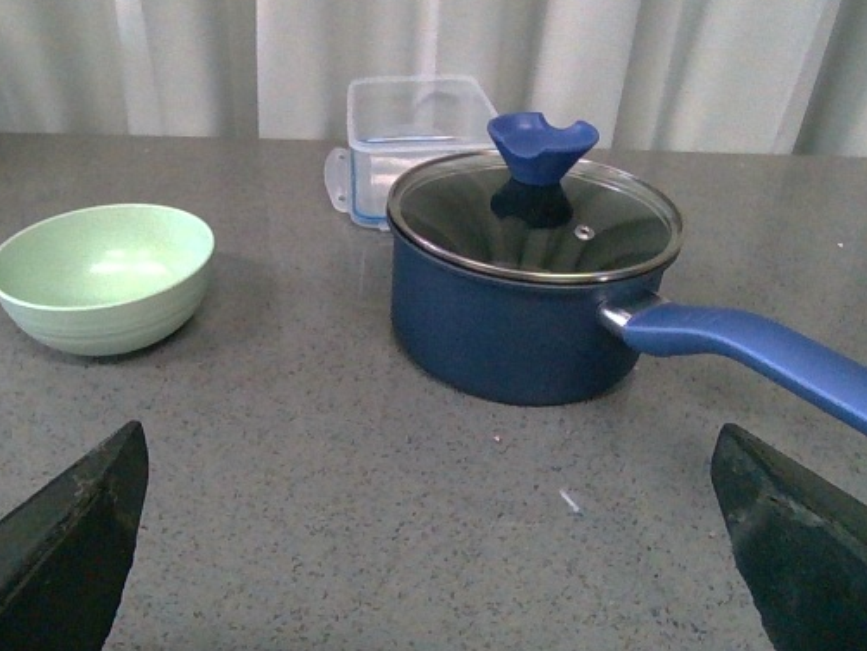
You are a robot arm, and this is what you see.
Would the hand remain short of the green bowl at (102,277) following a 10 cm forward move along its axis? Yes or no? Yes
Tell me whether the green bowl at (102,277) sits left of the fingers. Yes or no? Yes
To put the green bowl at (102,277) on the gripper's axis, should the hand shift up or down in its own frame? Down
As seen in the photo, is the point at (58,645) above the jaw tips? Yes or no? No
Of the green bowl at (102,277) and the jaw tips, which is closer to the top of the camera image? The green bowl at (102,277)
